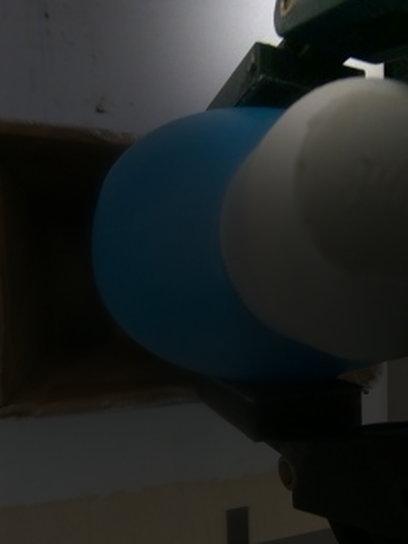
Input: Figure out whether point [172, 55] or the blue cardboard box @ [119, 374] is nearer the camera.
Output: the blue cardboard box @ [119, 374]
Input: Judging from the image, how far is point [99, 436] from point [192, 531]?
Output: 12.8 cm
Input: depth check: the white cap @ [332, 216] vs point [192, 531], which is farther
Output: point [192, 531]
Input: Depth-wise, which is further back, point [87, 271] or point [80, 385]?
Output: point [87, 271]
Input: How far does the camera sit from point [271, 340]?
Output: 7.4 cm
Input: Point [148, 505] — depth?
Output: 30.4 cm
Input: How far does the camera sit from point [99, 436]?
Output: 28.9 cm
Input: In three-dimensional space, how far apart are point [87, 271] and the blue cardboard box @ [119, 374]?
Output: 14.0 cm
